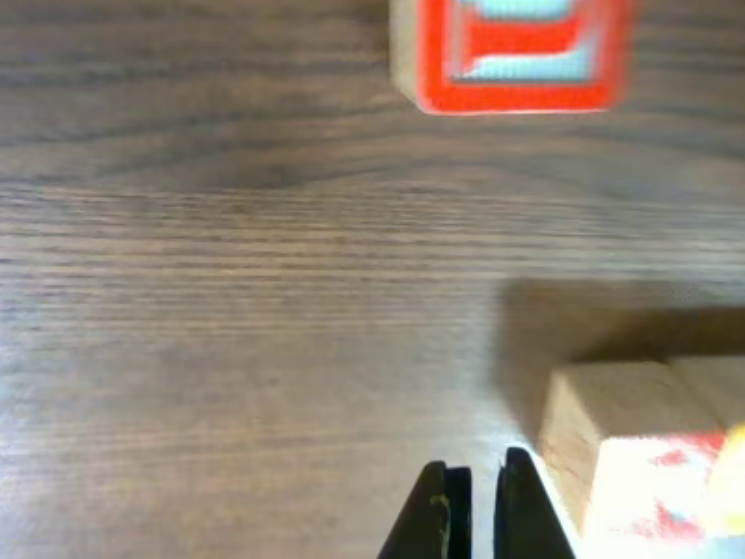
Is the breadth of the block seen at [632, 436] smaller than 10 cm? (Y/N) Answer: Y
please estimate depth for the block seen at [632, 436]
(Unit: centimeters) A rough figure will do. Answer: 13 cm
